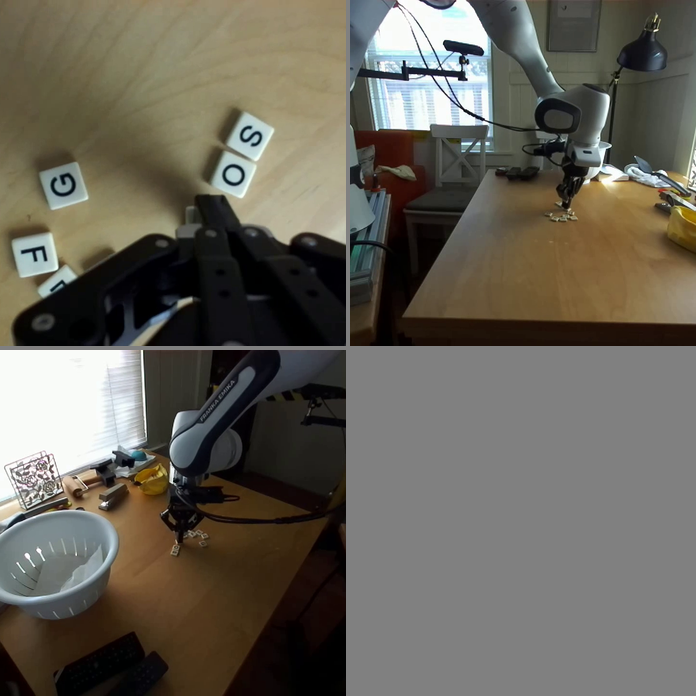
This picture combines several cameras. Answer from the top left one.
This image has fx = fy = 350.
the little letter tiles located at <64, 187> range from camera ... 16 cm
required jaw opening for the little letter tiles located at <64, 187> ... 2 cm
